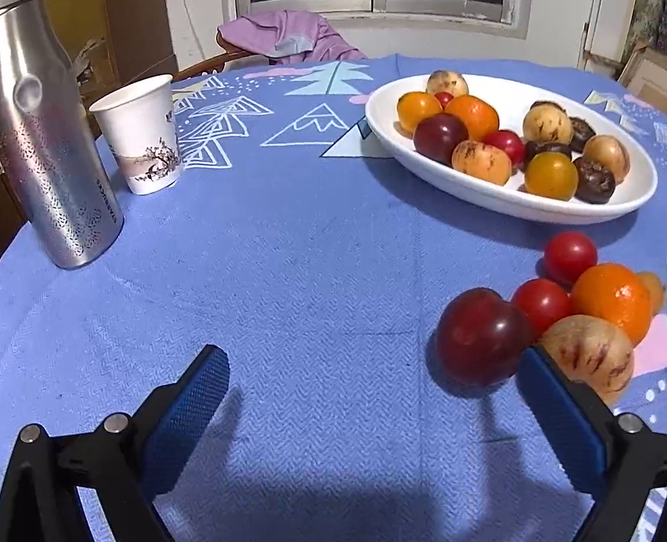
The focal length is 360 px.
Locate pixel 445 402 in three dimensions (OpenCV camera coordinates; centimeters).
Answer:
(4.6, 5.6, 13.7)

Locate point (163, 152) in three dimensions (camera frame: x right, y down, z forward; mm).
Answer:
(-139, -92, 250)

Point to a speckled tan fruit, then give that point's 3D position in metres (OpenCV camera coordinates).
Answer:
[592, 357], at (0.090, 0.033, 0.098)

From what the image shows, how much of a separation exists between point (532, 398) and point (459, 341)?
0.037 metres

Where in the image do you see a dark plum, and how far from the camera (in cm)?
(478,338), 11.9 cm

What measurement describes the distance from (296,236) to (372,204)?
0.182 ft

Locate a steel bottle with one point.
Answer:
(41, 118)

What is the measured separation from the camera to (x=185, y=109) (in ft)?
1.251

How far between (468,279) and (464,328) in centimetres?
6.5

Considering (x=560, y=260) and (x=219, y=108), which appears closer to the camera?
(x=560, y=260)

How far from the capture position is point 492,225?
0.210 metres

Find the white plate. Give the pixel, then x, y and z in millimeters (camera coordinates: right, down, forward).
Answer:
(493, 199), at (89, -39, 181)

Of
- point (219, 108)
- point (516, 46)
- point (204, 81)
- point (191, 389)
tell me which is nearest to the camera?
point (191, 389)

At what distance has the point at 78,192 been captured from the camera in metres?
0.187

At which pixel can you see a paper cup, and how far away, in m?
(142, 135), 0.229 m

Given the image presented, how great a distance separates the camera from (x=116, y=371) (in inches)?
6.07

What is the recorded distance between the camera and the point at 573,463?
62 mm

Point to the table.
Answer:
[321, 226]

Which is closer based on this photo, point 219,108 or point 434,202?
point 434,202

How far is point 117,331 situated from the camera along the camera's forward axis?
171mm

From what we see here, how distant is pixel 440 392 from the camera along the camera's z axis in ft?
0.463

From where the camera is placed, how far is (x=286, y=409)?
0.463 feet

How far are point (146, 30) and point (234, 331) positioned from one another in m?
1.242
